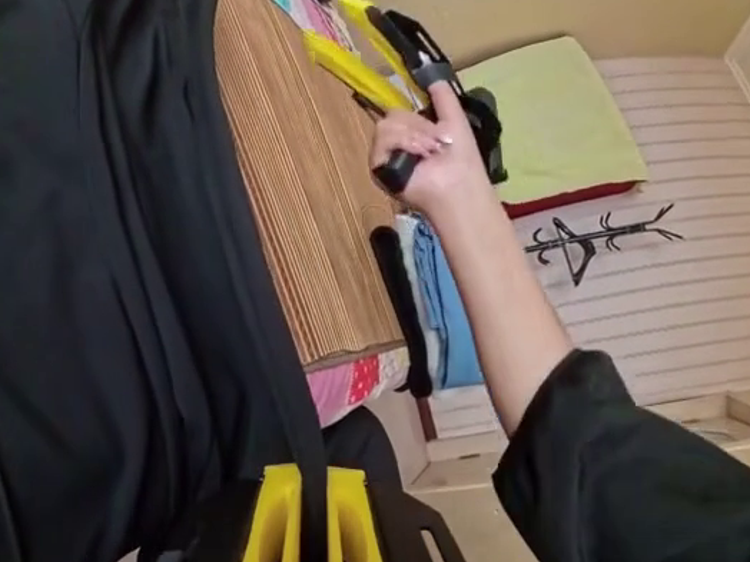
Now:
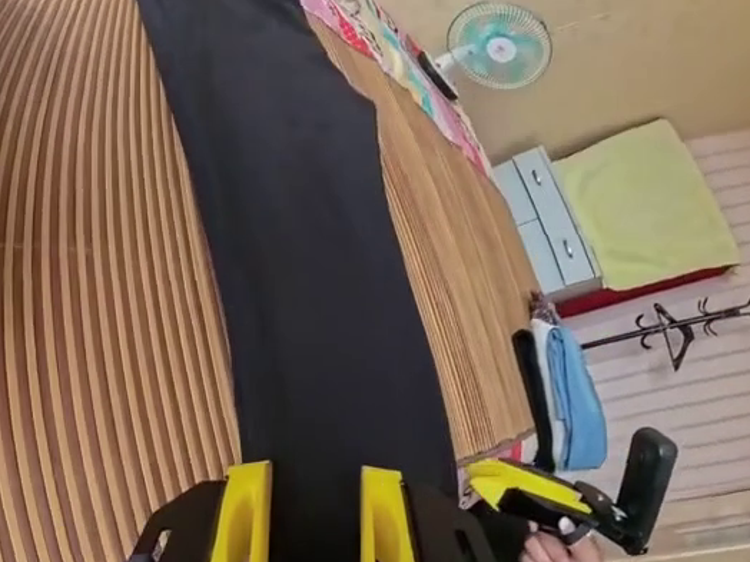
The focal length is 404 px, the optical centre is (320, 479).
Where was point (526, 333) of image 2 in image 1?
[387, 231]
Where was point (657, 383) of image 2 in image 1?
[556, 299]
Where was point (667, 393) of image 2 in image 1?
[567, 309]
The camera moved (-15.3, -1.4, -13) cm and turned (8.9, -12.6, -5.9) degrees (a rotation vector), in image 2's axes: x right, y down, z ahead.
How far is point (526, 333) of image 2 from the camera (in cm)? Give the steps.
Same point in image 1: (387, 231)
Lens distortion: too large to triangulate
Depth ≈ 87.0 cm
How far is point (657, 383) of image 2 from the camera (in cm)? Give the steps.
Same point in image 1: (556, 299)
Lens distortion: too large to triangulate
Depth ≈ 208.4 cm
